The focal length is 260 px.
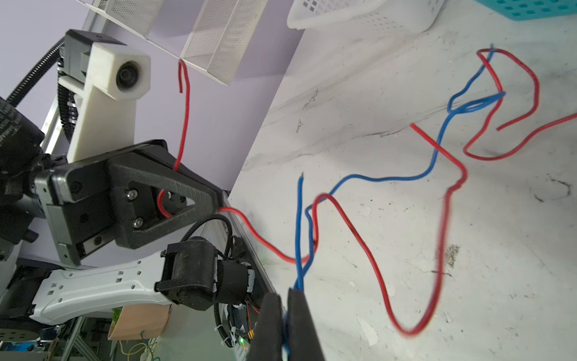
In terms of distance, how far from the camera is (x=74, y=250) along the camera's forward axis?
17.7 cm

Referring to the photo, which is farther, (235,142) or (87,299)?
(235,142)

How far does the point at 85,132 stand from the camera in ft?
0.581

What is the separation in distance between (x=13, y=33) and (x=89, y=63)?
506mm

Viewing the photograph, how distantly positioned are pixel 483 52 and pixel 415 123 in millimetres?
91

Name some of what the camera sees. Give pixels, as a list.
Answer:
- doubled blue cable (298, 241)

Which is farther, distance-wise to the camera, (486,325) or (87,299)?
(87,299)

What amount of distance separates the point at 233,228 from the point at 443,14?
1.735ft

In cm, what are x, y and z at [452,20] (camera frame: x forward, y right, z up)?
(30.2, 19.8, 18.1)

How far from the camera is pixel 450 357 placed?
0.222m

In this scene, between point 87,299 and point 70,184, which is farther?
point 87,299

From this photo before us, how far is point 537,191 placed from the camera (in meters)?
0.205

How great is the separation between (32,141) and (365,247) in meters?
0.331

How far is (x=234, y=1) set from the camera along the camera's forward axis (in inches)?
21.39

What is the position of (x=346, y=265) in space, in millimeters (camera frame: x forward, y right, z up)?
(326, 69, -95)

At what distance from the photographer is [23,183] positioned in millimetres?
207

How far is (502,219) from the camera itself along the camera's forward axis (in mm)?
218

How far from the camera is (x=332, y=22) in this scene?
32.6cm
